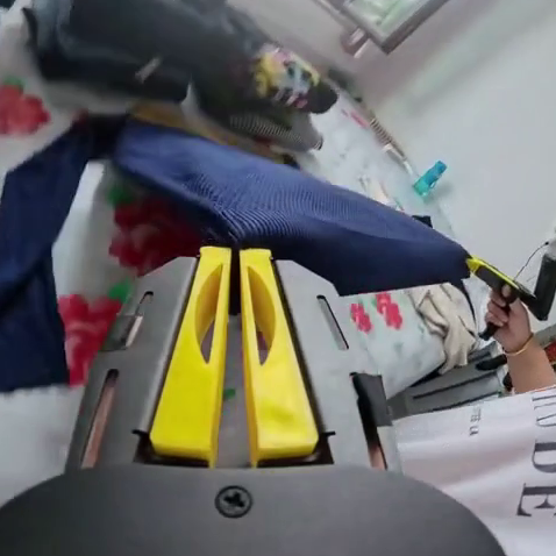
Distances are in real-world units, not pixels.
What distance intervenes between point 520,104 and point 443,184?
2.546ft

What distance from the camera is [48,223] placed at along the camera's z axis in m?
0.425

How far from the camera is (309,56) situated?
2062mm

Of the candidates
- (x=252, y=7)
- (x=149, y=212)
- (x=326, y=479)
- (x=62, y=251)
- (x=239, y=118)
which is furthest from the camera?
(x=252, y=7)

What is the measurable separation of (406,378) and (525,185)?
1.628 metres

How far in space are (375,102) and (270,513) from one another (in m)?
2.817

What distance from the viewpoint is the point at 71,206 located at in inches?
18.30

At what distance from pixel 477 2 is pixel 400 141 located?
1268mm

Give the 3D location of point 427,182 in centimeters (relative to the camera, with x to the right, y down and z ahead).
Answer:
(102.4, -62.6, 204.3)

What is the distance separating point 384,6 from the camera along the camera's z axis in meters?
1.874

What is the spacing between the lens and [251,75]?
75.6 centimetres

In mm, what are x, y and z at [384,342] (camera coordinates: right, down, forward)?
(310, 188, 923)

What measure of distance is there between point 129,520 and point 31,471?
0.397 meters

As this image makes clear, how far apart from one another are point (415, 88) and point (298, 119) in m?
1.720

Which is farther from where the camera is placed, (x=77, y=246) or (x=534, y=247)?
(x=534, y=247)

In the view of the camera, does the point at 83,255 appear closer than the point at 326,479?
No

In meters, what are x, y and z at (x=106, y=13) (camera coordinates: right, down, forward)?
(-0.331, -0.523, 0.455)

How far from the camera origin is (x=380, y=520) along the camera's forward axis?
0.050m

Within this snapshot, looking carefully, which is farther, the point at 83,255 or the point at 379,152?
the point at 379,152

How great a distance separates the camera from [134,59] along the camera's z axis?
0.604 meters

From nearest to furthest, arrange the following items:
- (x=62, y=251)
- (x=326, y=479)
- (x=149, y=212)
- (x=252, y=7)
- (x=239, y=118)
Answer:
(x=326, y=479)
(x=62, y=251)
(x=149, y=212)
(x=239, y=118)
(x=252, y=7)

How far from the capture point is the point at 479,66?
173.3 cm

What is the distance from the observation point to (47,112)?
501mm
